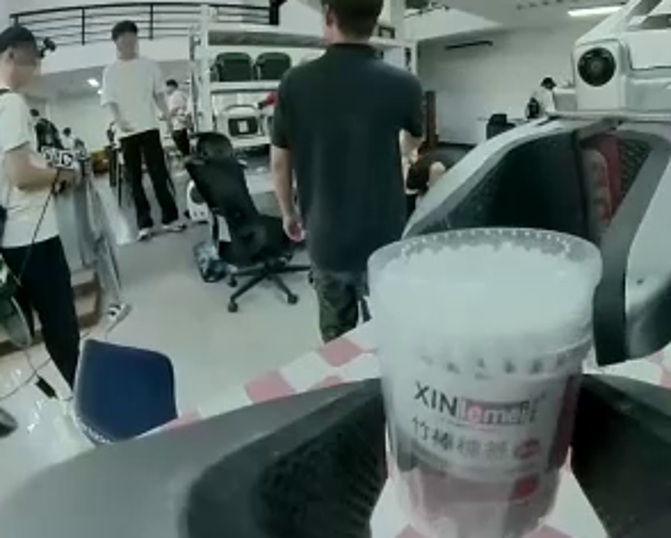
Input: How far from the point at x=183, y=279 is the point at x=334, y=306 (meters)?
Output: 2.250 meters
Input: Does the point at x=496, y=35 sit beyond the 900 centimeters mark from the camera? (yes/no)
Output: No
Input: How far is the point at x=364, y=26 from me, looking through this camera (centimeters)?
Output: 87.1 centimeters
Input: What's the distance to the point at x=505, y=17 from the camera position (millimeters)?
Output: 3915 millimeters
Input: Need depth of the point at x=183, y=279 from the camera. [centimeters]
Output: 307.9 centimeters
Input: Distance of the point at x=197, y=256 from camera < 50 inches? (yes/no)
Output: No
